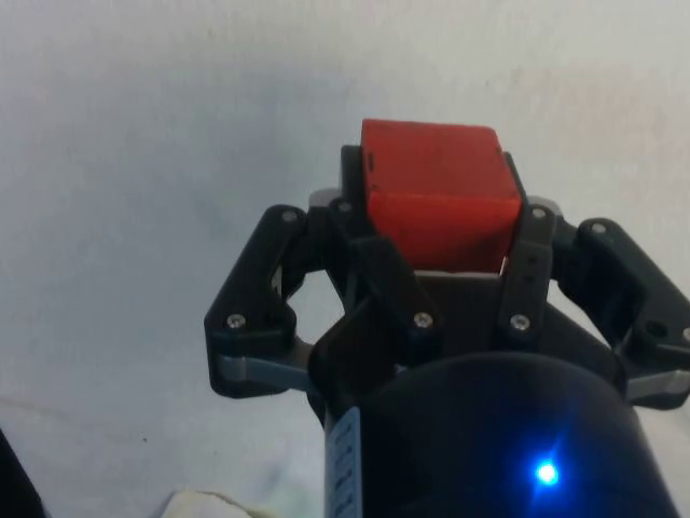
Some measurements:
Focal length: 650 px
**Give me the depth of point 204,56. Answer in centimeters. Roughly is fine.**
37 cm

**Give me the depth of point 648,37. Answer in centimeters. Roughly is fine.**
38 cm

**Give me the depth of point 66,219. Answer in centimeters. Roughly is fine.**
44 cm

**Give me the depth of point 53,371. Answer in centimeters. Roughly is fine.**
54 cm

